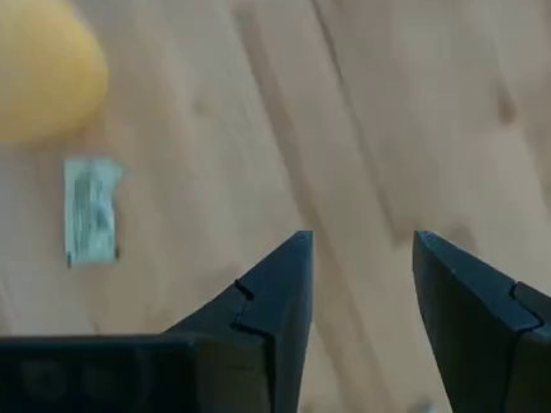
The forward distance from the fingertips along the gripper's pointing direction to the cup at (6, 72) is 2.0 inches.
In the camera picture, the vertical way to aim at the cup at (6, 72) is up.
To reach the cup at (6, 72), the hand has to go left.
